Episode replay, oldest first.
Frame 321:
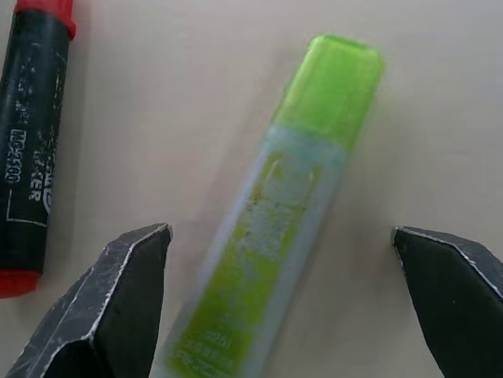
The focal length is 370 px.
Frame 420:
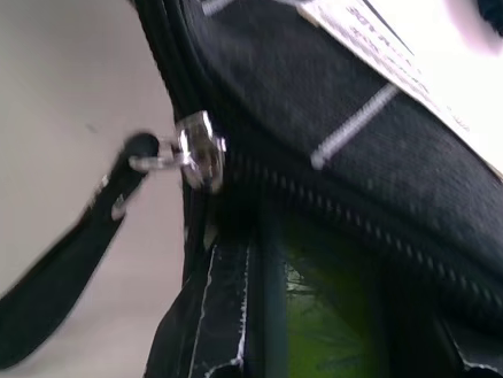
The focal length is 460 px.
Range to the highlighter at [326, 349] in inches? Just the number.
3.1
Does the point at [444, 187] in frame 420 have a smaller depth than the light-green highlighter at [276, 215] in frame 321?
Yep
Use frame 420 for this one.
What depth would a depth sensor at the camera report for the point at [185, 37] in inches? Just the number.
3.1
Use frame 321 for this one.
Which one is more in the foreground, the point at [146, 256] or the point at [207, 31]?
point at [146, 256]
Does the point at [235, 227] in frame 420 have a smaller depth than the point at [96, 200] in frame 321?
Yep
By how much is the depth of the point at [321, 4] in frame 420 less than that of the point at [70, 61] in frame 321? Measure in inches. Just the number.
1.5
